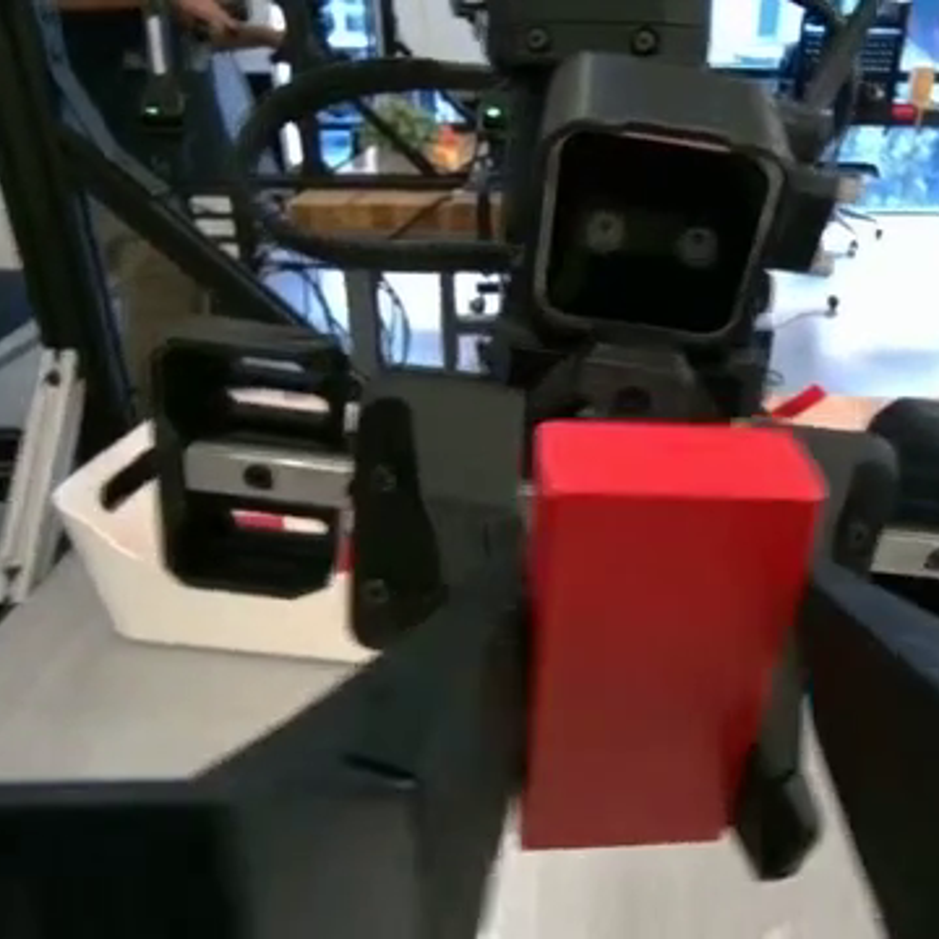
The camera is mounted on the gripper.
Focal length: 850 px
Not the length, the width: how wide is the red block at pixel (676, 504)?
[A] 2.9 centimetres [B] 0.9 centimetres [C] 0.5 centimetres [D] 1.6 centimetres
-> A
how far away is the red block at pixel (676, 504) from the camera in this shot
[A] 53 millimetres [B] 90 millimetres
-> B
